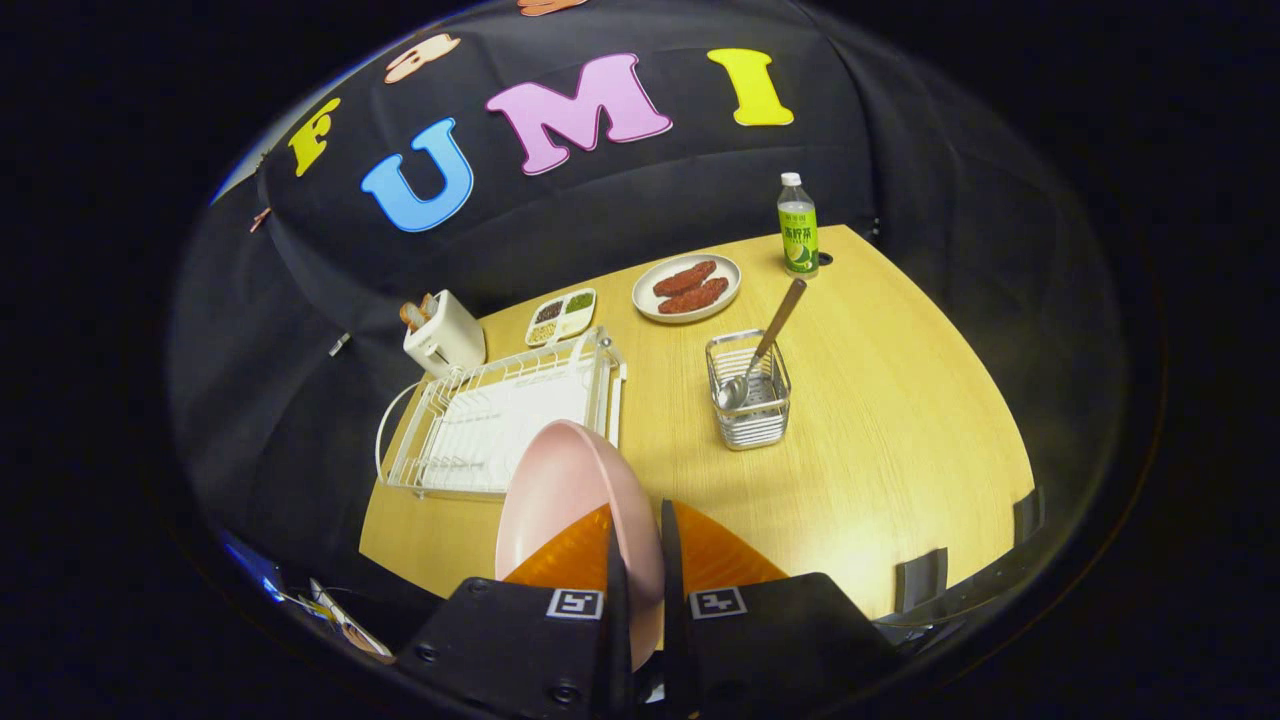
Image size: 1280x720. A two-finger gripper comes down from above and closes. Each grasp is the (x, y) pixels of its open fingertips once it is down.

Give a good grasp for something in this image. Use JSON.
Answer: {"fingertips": [[738, 321], [811, 298]]}

